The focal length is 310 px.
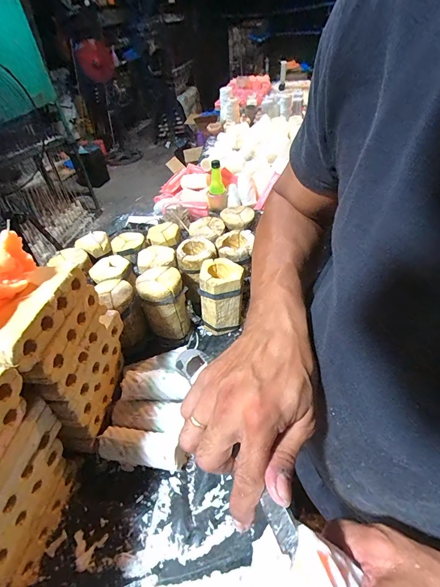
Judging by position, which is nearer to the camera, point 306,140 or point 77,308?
point 306,140

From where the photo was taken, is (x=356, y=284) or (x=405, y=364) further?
(x=356, y=284)

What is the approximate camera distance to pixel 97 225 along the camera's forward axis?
2.463 m

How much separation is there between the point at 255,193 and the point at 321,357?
914 millimetres

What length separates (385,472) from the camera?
0.699 feet

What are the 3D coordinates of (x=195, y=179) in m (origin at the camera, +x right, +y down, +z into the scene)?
(-0.099, -0.452, 1.208)

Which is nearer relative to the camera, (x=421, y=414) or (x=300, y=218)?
(x=421, y=414)

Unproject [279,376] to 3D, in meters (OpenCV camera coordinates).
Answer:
(0.045, 0.063, 0.229)

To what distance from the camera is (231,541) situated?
17.15 inches

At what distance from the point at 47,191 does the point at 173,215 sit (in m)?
1.868

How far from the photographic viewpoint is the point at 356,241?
21.3cm

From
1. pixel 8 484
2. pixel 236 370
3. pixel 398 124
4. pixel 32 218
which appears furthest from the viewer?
pixel 32 218

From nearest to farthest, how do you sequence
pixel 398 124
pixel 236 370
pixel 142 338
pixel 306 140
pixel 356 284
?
pixel 398 124 < pixel 356 284 < pixel 236 370 < pixel 306 140 < pixel 142 338

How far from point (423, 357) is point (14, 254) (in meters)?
0.435

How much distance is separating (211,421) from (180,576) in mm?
344

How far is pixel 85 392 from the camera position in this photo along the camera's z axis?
1.529 ft

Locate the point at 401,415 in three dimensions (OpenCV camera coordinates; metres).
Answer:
(0.114, 0.076, 0.192)

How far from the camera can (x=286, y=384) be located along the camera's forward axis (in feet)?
0.740

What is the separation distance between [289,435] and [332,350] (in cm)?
7.2

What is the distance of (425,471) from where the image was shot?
7.42 inches

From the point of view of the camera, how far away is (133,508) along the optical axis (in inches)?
18.89

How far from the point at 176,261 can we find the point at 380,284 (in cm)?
53.3

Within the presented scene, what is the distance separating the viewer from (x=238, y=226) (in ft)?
2.430
